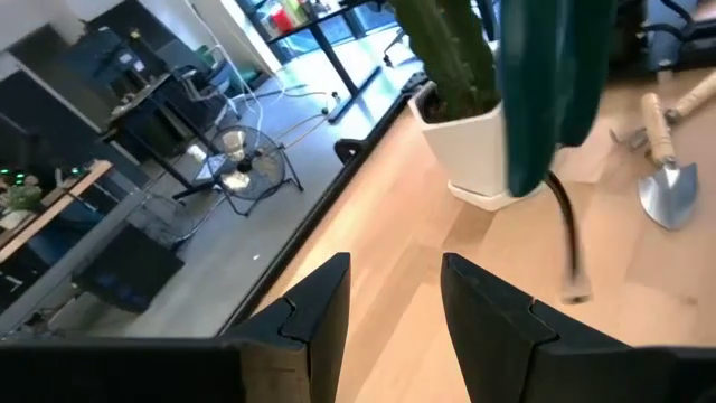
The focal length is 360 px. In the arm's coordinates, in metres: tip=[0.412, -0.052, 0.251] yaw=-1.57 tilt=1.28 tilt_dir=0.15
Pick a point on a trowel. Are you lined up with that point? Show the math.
Trowel: pixel (669, 188)
Going straight down, the gripper lands: below the image
Offset right in the image: about 0.199 m
Offset up in the image: about 0.202 m
Image right, in the arm's axes = (cos(yaw), sin(yaw)) = (cos(-1.57), sin(-1.57)) = (0.001, -1.000)
Image up, in the arm's axes = (-sin(yaw), cos(yaw)) = (1.000, 0.001)
Move = offset right * image right + offset up * image up = 0.199 * (0.001, -1.000) + 0.202 * (1.000, 0.001) = (0.202, -0.199) m
New position = tip + move = (0.412, -0.052) + (0.202, -0.199) = (0.614, -0.251) m
Distance to move = sqrt(0.202^2 + (-0.199)^2) = 0.284 m
Lined up (within 0.02 m)? 0.284 >= 0.02, so no
